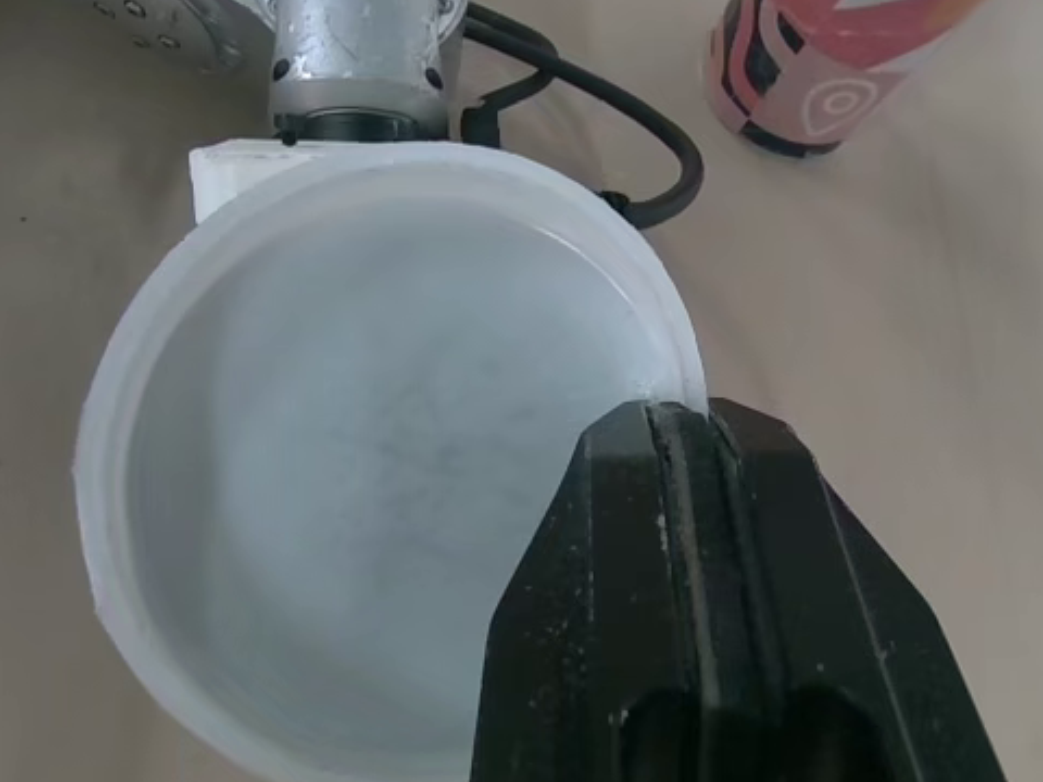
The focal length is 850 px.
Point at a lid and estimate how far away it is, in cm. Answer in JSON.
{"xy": [385, 476], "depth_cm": 10.0}
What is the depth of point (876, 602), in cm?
6.4
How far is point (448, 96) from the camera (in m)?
0.227
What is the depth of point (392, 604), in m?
0.098
